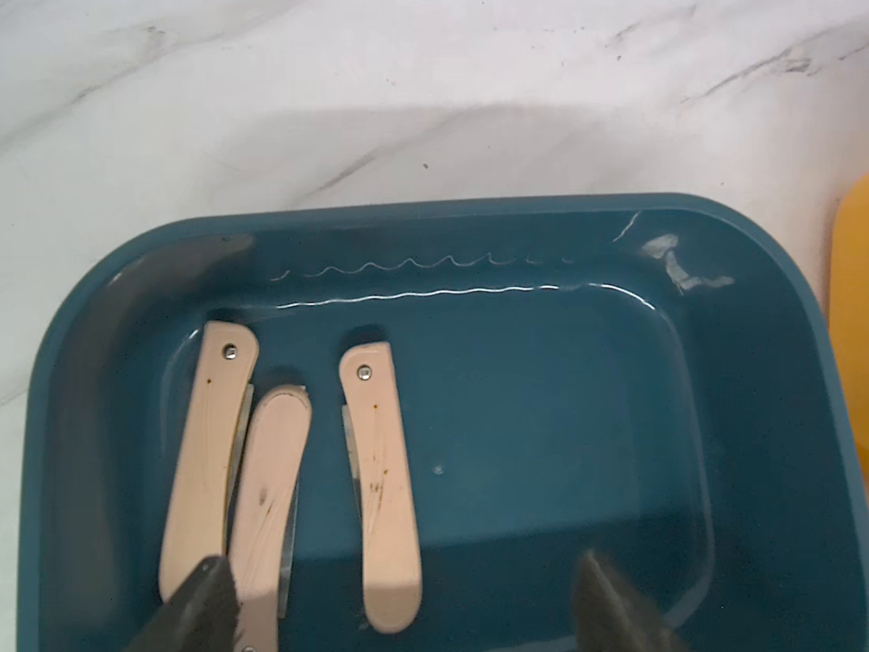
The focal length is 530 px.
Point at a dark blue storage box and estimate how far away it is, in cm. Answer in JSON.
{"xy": [626, 418], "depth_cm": 22.1}
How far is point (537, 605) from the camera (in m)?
0.205
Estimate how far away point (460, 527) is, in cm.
20.8
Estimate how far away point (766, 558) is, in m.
0.188
